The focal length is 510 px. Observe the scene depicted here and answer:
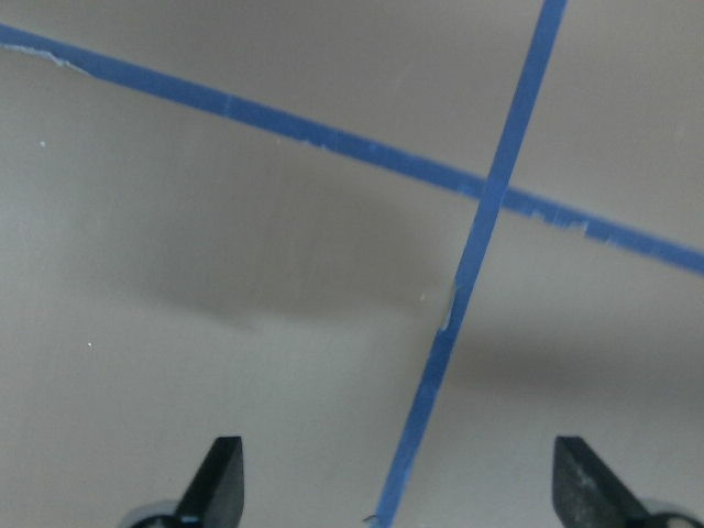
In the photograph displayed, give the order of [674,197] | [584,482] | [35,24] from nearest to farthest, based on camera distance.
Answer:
[584,482] → [35,24] → [674,197]

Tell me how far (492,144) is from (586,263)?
2.75 inches

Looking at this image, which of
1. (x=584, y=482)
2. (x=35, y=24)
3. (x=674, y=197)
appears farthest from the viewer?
(x=674, y=197)

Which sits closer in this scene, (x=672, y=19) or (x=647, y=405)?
(x=672, y=19)

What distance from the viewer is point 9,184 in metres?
0.213

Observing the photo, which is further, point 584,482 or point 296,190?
point 296,190

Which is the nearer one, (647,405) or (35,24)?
(35,24)

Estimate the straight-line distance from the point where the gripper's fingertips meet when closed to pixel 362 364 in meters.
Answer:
0.073

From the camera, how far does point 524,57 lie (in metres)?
0.220

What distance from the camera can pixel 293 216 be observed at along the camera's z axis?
0.221 metres

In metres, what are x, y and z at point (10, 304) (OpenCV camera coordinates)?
(-0.148, 0.016, 0.218)

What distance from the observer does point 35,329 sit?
0.723 ft

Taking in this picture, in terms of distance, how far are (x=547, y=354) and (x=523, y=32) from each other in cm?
14.4

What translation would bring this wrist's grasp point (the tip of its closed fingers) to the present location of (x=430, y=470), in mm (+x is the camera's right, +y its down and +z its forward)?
(23, 39, 80)

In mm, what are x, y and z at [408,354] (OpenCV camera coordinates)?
(24, 40, 232)

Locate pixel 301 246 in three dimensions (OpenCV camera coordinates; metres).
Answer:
(-0.023, -0.008, 0.223)

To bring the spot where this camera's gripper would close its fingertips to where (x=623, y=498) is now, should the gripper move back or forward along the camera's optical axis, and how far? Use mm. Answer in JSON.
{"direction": "back", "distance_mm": 49}

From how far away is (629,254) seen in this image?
234mm

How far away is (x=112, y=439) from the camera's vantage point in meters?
0.228

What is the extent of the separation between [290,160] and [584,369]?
0.166m

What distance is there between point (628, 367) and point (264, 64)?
0.705ft

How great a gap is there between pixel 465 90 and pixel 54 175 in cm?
17.8

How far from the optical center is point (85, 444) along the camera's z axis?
0.747 ft

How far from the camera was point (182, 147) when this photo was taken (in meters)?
0.215

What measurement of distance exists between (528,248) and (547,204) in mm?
21

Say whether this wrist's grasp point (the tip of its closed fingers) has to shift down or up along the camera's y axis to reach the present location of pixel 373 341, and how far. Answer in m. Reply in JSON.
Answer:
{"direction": "up", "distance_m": 0.023}

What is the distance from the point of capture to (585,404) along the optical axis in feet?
0.791
